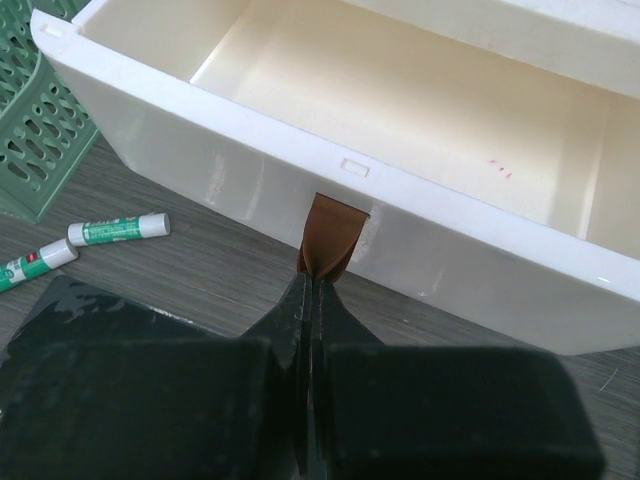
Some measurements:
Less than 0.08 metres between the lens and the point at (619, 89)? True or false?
false
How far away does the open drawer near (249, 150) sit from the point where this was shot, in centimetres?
12.6 centimetres
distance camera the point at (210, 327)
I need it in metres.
0.323 metres
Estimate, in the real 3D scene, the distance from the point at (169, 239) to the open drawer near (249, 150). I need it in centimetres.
25.6 centimetres
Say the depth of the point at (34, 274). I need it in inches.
12.7 inches
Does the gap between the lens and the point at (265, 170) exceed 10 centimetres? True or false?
true
